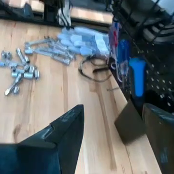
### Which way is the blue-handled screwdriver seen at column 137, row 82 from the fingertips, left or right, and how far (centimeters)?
7.0 cm right

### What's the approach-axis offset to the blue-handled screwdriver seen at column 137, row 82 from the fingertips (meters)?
roughly 0.200 m

